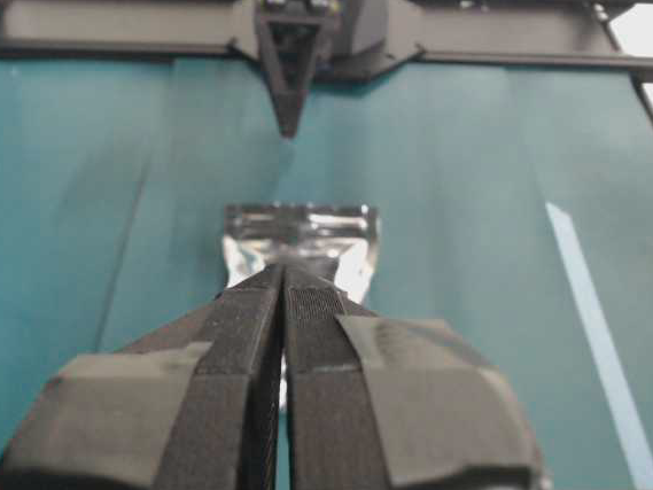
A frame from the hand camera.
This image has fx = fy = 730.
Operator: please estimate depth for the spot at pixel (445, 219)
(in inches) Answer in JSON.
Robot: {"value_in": 21.3}
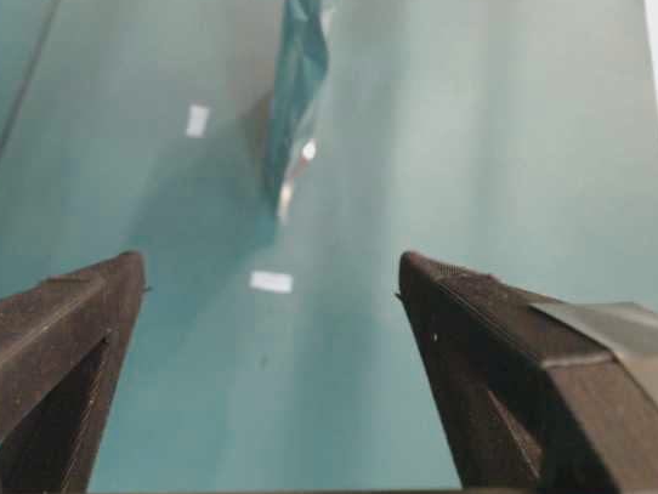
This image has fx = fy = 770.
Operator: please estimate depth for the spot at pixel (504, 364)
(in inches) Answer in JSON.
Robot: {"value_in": 3.9}
